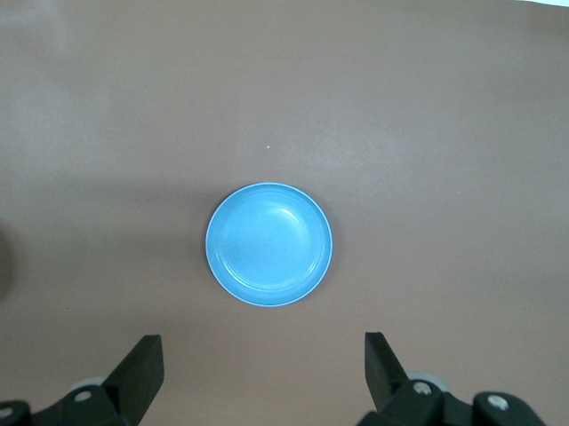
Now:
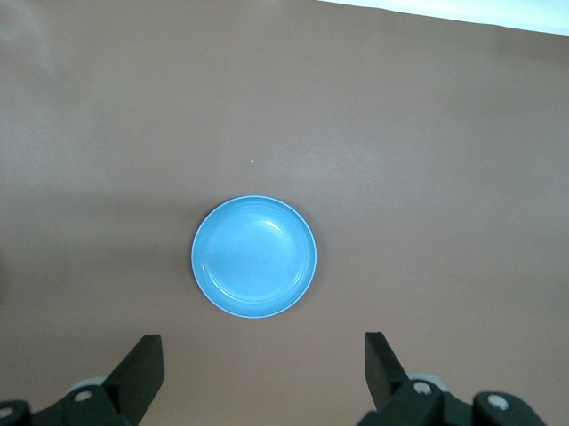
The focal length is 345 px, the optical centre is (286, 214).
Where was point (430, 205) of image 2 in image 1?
[452, 195]
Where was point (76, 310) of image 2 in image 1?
[93, 293]
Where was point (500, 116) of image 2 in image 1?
[531, 102]
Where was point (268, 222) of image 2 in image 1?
[283, 210]
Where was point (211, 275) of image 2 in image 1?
[225, 263]
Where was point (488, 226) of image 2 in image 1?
[514, 218]
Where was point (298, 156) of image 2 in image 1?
[315, 143]
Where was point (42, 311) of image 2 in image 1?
[60, 294]
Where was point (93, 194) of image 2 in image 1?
[109, 179]
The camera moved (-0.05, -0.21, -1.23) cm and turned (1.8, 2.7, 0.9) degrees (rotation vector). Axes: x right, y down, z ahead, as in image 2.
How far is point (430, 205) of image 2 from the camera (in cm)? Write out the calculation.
Match in image 1: (452, 195)
Lens distortion: small
Corrected for the turn = (452, 195) rotated by (-1.8, -2.7, -0.9) degrees = (432, 204)
Disparity in x = 432 - 430 = 2 px, too small to triangulate
Depth by eye ≈ 57.9 cm
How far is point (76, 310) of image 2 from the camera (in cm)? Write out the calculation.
Match in image 1: (93, 293)
Lens distortion: small
Corrected for the turn = (93, 293) rotated by (-1.8, -2.7, -0.9) degrees = (71, 310)
Disparity in x = 71 - 76 = -5 px, too small to triangulate
Depth by eye ≈ 56.0 cm
